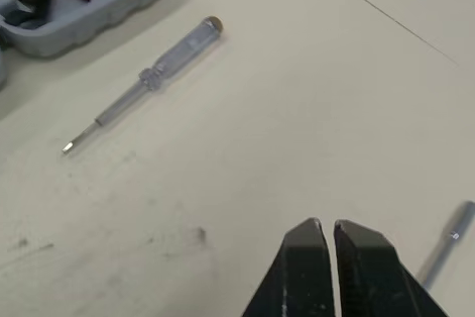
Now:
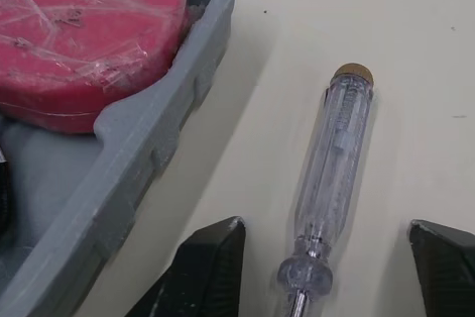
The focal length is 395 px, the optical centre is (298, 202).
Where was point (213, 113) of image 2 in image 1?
[147, 16]
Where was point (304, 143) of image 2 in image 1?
[181, 42]
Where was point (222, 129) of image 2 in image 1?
[148, 23]
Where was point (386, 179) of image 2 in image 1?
[209, 67]
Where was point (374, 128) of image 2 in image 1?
[217, 49]
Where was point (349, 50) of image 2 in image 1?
[227, 16]
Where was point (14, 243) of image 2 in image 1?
[42, 24]
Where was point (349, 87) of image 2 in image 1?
[209, 25]
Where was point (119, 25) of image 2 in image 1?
out of view
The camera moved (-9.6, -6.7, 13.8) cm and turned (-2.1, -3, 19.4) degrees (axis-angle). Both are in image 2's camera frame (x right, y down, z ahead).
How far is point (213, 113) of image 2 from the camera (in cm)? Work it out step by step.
Match in image 1: (147, 16)
Lens distortion: small
Without the rotation = (147, 16) rotated by (2.1, 3, -19.4) degrees = (113, 60)
Disparity in x = 113 - 213 = -100 px
Pixels from centre = 113 - 298 = -185 px
Depth = (focal length * move right - pixels from centre * move ahead) / disparity = (395 * (-9.6) - (-185) * 13.8) / (-100) = (-3792 - (-2553)) / (-100) = -1239 / (-100) = 12.4 cm
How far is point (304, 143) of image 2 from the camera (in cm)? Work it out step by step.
Match in image 1: (181, 42)
Lens distortion: small
Without the rotation = (181, 42) rotated by (2.1, 3, -19.4) degrees = (153, 73)
Disparity in x = 153 - 304 = -151 px
Pixels from centre = 153 - 298 = -145 px
Depth = (focal length * move right - pixels from centre * move ahead) / disparity = (395 * (-9.6) - (-145) * 13.8) / (-151) = (-3792 - (-2001)) / (-151) = -1791 / (-151) = 11.9 cm
